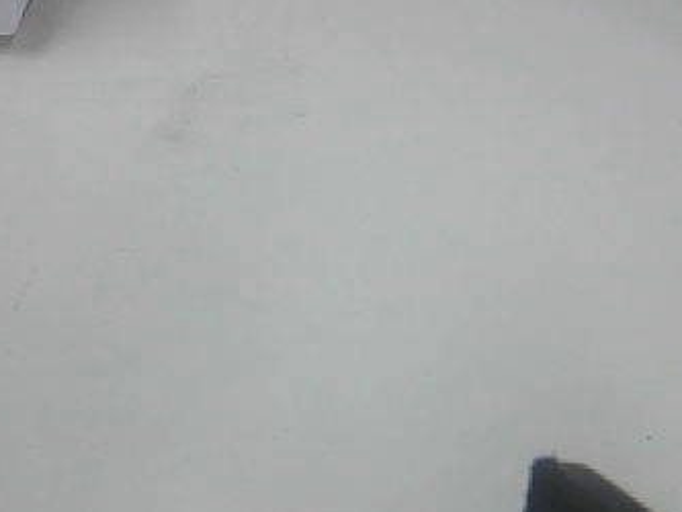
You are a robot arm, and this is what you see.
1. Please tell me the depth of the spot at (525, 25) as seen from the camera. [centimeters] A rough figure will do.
59
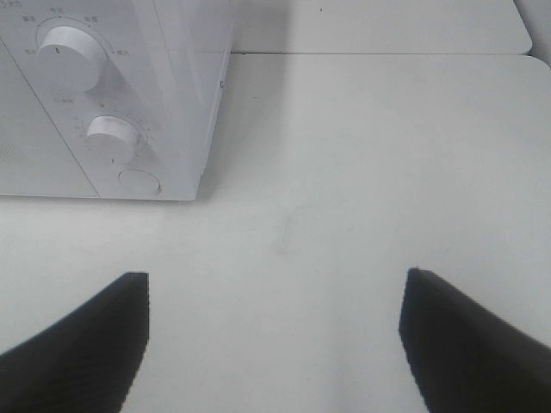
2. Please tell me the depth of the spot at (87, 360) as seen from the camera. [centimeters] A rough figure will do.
8
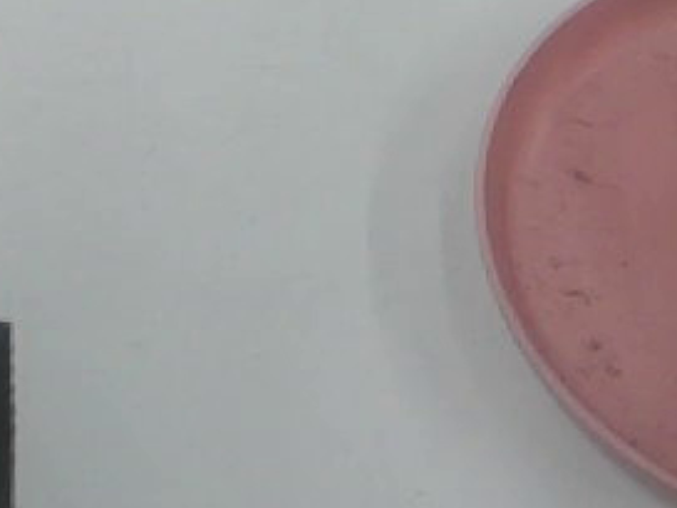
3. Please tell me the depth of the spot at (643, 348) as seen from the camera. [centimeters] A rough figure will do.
38
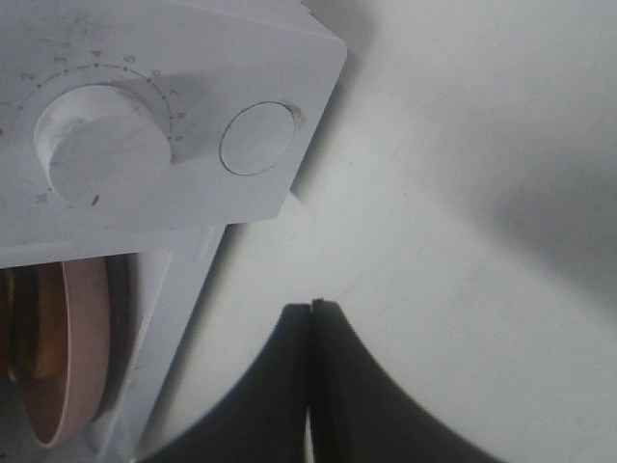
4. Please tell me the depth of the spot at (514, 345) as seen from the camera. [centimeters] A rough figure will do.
17
